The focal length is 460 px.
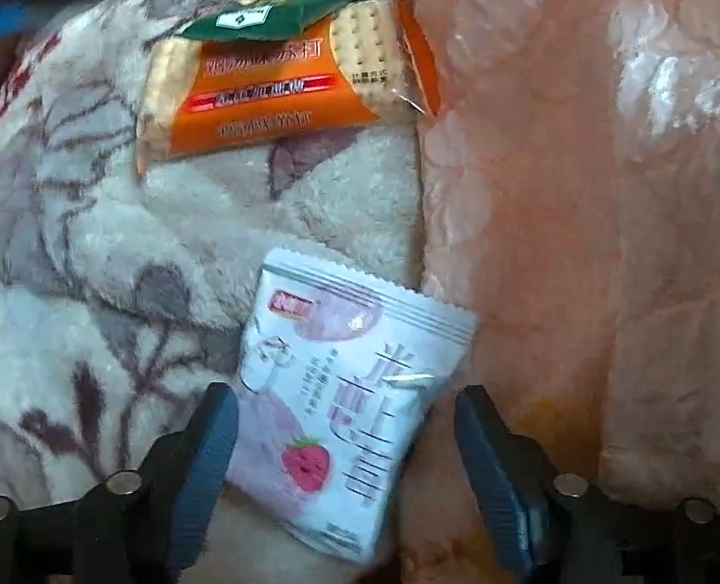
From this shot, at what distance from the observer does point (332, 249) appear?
0.500ft

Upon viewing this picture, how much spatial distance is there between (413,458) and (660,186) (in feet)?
0.301

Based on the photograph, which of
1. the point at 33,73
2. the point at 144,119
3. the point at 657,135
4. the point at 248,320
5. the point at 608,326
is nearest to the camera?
the point at 657,135

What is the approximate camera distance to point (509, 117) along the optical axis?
136mm

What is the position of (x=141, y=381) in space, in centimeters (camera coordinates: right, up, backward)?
(-7.7, -3.2, -14.8)

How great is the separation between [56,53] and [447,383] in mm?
307

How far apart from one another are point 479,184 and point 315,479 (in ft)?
0.323

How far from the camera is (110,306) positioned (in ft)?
0.517

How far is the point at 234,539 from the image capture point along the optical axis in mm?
130

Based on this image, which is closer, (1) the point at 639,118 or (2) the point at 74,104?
(1) the point at 639,118

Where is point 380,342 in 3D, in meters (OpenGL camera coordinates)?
(0.005, -0.013, -0.118)

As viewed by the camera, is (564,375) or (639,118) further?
(564,375)

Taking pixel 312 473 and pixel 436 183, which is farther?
pixel 436 183

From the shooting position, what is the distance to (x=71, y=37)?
0.230 m

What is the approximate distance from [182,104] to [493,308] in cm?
13.1

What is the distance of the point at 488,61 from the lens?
0.447 feet

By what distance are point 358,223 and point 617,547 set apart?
0.124 metres

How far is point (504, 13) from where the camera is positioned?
12.3 cm

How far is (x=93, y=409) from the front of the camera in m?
0.148

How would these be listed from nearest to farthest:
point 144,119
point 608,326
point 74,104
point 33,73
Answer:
point 608,326
point 144,119
point 74,104
point 33,73

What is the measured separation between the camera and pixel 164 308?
0.145m

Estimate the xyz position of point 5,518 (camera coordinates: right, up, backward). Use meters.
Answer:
(-0.062, -0.041, -0.057)

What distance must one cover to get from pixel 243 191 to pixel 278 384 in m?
0.077
